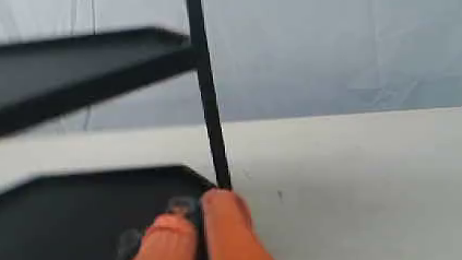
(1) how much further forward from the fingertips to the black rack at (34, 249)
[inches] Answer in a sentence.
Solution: Depth-wise, along the approach, the black rack at (34, 249) lies in front of the fingers by 13.2 inches.
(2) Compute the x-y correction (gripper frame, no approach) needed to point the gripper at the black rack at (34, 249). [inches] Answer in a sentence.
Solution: To center the black rack at (34, 249) on the tool axis, the gripper moves 6.3 inches to the left and 9.9 inches down.
